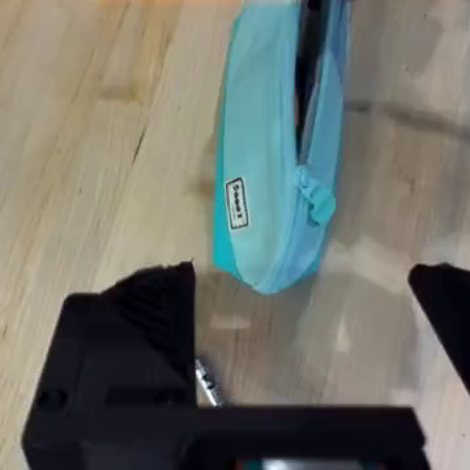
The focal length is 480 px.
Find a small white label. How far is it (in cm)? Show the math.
Position in the image: (235, 187)
Opposite edges: (234, 179), (239, 227)
Apparent size = √((239 − 234)² + (227 − 179)²) = 48 px
True size ≈ 3.2 cm
Depth = focal length × true size ÷ apparent size = 480 × 3.2 ÷ 48 = 32.0 cm
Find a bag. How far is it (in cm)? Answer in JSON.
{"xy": [276, 170], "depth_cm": 27.5}
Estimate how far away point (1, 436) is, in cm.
34.6
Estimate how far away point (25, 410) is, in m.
0.348
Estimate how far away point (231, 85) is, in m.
0.323
